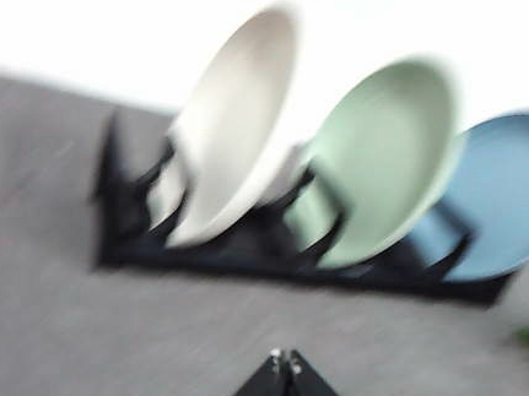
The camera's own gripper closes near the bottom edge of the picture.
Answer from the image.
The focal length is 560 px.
Operator: Should the end effector go left or right so it's aligned with the green plate at (387,159)?
Robot: Right, judging by the image.
Operator: Camera-to-green plate at (387,159) range (centimetres)?
Robot: It's about 51.8 centimeters away.
